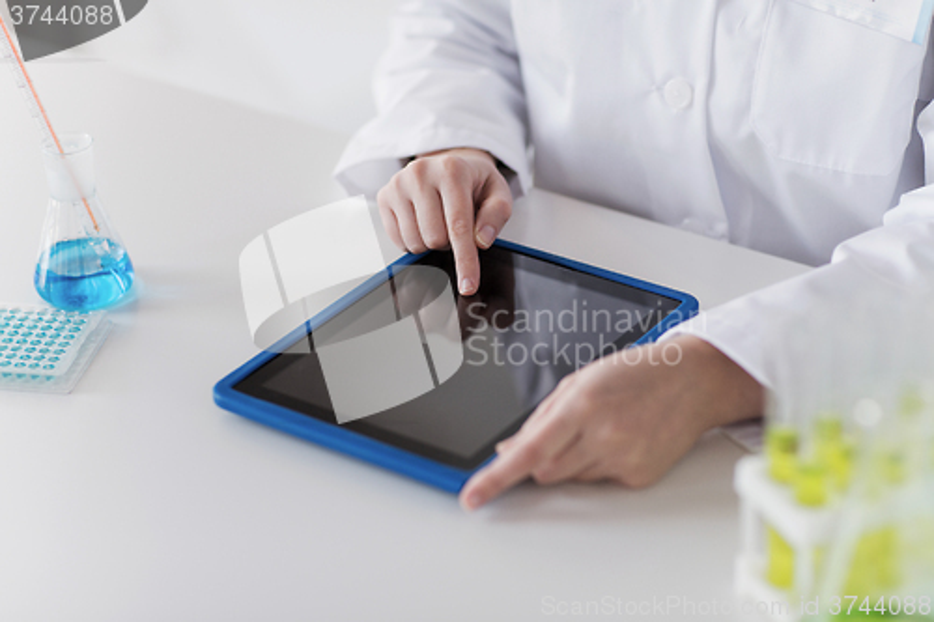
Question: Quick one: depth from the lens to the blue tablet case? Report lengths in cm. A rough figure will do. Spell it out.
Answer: seventy-five centimetres

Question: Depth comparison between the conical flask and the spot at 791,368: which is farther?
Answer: the conical flask

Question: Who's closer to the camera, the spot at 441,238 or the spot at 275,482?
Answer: the spot at 275,482

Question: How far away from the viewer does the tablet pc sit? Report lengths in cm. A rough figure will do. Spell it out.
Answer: eighty-one centimetres

